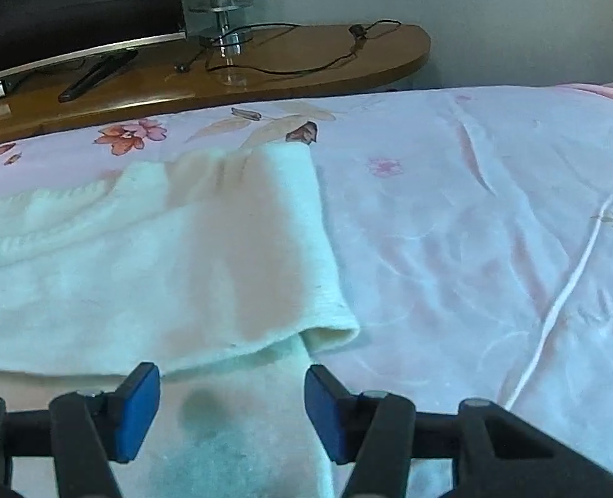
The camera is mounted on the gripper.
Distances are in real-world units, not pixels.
**Can you measure pixel column 186, row 145 to pixel column 445, row 37?**
97.4 centimeters

**In the actual world, pixel column 224, row 179 is how far from pixel column 343, row 15?**
91.1 centimeters

**does pixel column 186, row 145 sit closer to the lens than pixel column 224, row 179 does**
no

**Which object lies further away from the lens, pixel column 445, row 37 or pixel column 468, row 159?**
pixel column 445, row 37

**How much farther away does pixel column 343, row 15 sit than pixel column 124, row 94?**
30.8 centimeters

**How far does the camera sit from pixel column 372, row 231?**
27.4 centimeters

**need distance pixel column 468, row 159 to pixel column 124, row 94**
60.5 centimeters

